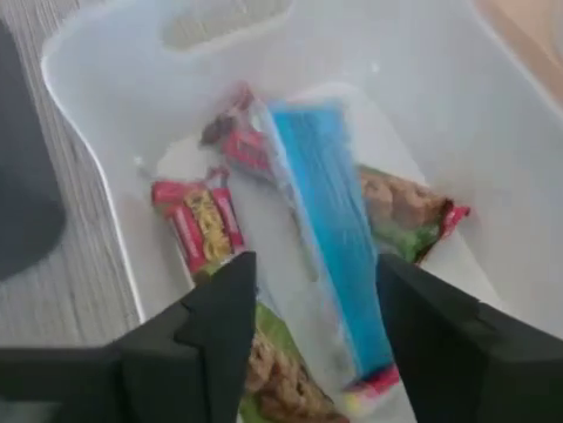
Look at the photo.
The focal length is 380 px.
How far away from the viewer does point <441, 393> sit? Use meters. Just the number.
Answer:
0.073
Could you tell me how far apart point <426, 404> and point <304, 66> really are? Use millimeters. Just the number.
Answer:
165
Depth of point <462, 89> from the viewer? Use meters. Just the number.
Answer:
0.147
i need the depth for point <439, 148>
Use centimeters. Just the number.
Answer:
17.1
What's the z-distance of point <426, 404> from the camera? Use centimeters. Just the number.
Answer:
8.1
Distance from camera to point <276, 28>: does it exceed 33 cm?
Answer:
No.
